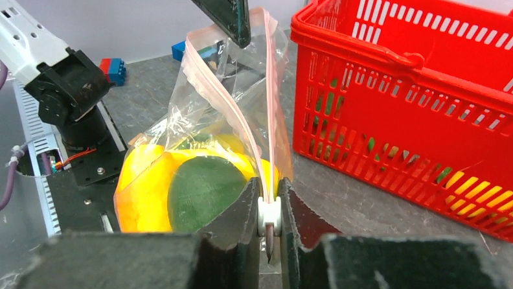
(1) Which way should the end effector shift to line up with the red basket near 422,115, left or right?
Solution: Should be right.
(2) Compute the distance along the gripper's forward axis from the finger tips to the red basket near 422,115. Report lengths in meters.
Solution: It's 0.167 meters.
